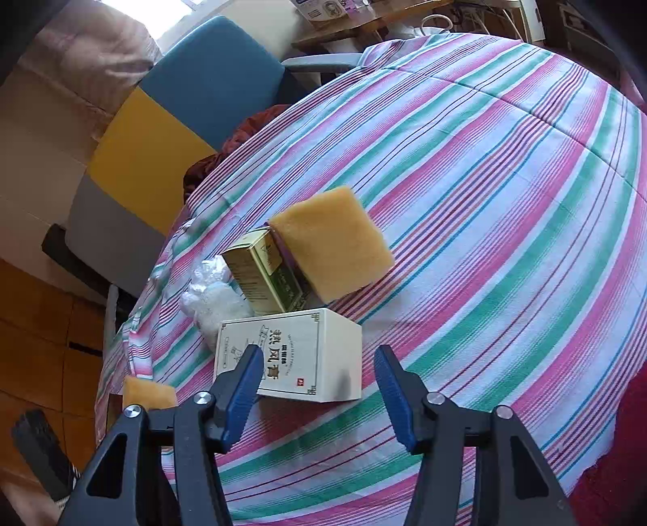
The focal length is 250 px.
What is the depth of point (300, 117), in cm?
33.3
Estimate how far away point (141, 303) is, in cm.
47.3
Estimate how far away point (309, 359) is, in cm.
12.9
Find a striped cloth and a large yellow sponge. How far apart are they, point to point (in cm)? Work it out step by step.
Striped cloth: at (497, 165), depth ≈ 15.0 cm
Large yellow sponge: at (333, 240), depth ≈ 15.1 cm
Offset in the image plane ≈ 15.7 cm
Depth offset = 15.1 - 15.0 = 0.1 cm
Total distance = sqrt(offset in the image plane^2 + depth offset^2) = sqrt(15.7^2 + 0.1^2) = 15.7 cm
